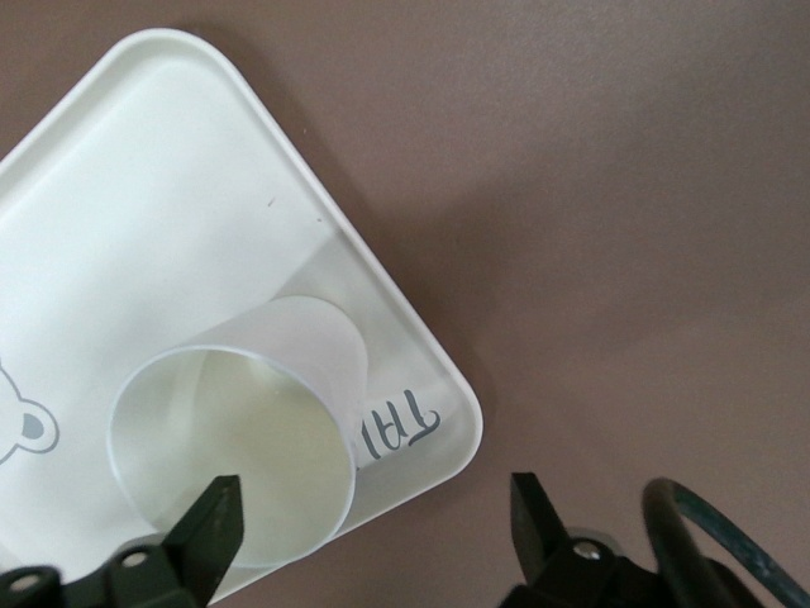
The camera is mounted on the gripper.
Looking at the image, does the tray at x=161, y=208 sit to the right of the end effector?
No
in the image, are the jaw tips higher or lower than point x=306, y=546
Higher
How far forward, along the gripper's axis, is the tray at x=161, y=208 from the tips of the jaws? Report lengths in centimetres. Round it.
6
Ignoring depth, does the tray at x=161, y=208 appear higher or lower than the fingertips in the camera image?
Higher
